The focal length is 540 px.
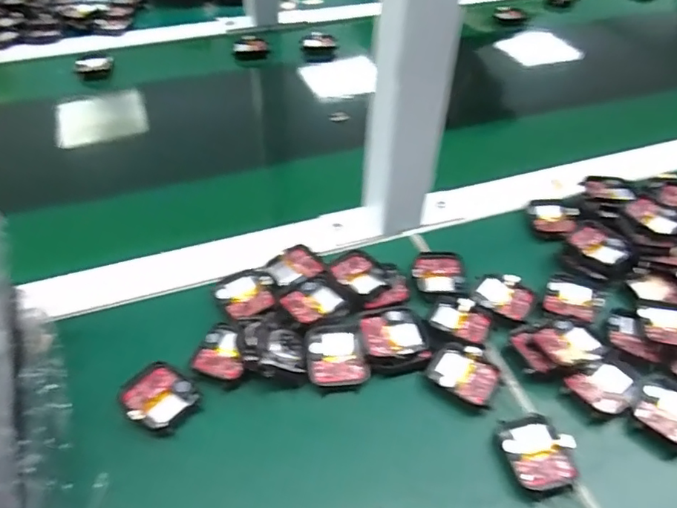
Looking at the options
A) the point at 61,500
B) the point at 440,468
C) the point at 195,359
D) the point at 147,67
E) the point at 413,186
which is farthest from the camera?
the point at 147,67

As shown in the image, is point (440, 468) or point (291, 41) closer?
point (440, 468)

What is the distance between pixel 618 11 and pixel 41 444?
1.036 meters

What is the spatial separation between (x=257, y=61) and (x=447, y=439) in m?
0.558

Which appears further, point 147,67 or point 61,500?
point 147,67

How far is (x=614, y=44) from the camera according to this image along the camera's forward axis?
174.7 centimetres

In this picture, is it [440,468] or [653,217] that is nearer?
[440,468]

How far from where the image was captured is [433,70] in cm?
35.3

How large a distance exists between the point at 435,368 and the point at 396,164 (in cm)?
15.0

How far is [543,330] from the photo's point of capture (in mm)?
372

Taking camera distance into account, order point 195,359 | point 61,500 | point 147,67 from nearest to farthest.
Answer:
1. point 61,500
2. point 195,359
3. point 147,67

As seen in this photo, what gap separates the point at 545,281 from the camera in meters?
0.409

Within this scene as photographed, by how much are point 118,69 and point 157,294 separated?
0.396 metres

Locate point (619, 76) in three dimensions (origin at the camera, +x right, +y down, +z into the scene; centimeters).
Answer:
(91.4, -57.9, 176.1)

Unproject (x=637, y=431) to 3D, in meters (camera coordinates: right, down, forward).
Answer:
(0.185, 0.110, 0.335)

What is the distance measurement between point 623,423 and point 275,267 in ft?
0.844

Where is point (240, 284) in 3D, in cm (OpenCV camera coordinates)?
(-7.3, 2.3, 40.3)

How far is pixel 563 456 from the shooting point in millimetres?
315

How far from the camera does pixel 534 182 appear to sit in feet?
1.676

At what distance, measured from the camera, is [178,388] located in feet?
1.117

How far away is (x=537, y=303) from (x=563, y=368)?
6.3cm

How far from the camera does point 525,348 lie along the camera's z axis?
366 mm

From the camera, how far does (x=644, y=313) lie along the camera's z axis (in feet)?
1.263
